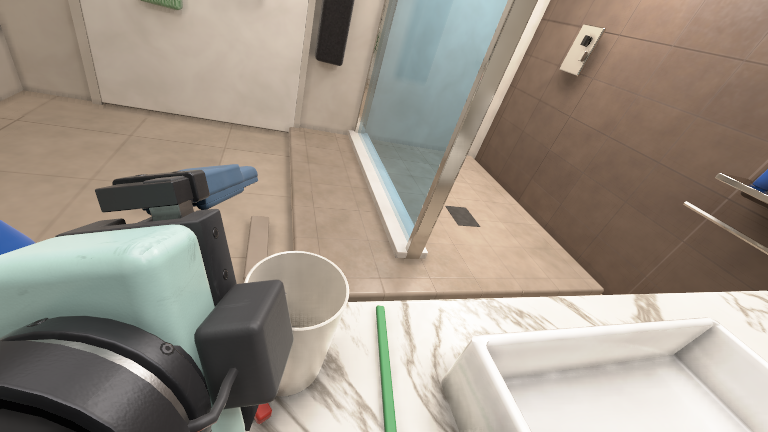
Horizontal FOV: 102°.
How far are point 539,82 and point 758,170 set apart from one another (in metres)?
1.723

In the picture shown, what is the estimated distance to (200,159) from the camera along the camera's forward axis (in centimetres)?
222.3

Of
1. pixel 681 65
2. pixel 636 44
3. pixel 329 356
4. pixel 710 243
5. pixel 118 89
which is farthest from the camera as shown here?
pixel 118 89

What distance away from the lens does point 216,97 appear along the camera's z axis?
262.0 centimetres

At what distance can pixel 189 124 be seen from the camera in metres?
2.590

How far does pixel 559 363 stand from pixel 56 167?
8.266ft

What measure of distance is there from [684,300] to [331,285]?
2.627 feet

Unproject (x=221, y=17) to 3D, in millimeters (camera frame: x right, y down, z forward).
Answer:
(-1195, -1460, 2311)

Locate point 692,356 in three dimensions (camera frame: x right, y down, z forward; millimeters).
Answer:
(486, 221, 495)

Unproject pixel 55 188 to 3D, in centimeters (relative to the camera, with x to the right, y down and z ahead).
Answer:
(-171.6, -14.4, 164.1)

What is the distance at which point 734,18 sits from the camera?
169.0cm

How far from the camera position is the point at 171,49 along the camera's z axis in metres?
2.352

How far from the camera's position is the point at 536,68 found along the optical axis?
9.657 feet

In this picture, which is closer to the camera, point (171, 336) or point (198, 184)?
point (171, 336)

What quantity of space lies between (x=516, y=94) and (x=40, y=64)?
390.7cm

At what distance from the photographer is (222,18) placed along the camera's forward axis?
2.315 meters

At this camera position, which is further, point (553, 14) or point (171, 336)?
point (553, 14)

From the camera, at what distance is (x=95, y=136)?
82.77 inches

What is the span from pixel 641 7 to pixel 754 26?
27.24 inches

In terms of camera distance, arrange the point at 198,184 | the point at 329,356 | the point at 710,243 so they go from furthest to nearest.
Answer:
the point at 710,243 → the point at 329,356 → the point at 198,184

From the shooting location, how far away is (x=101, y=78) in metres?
2.354

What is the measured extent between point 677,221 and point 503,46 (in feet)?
5.187

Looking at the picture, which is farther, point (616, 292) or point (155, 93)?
point (155, 93)
